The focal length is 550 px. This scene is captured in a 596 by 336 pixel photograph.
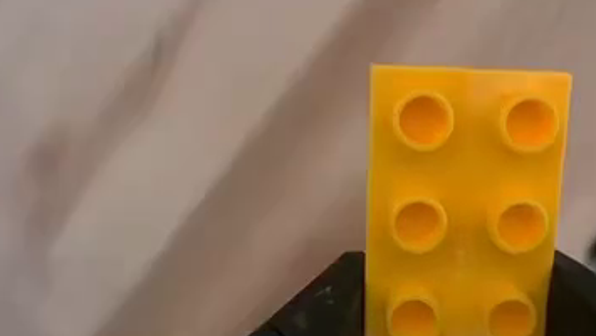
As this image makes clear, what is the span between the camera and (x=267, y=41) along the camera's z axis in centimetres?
21.4

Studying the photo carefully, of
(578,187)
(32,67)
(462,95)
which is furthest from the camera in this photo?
(578,187)

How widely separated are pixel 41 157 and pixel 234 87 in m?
0.07

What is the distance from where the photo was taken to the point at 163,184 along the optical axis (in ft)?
0.75

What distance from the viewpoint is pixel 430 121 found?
0.08 m

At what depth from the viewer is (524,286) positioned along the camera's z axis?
8.5 centimetres

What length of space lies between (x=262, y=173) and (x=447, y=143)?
153mm

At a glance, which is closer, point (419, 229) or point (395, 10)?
point (419, 229)

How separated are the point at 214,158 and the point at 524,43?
0.14 meters

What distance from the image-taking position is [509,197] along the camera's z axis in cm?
8.2

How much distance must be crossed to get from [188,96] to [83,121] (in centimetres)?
3.9

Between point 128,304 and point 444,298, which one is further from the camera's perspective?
point 128,304

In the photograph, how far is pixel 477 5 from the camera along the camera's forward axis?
217 mm

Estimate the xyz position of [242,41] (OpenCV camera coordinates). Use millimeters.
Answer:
(-20, -48, 214)

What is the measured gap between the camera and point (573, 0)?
22.1 cm

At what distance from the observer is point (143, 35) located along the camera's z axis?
210mm

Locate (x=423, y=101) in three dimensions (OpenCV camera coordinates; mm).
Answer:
(20, -10, 83)

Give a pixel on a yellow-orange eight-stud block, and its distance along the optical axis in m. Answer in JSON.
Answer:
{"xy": [464, 212], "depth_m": 0.084}
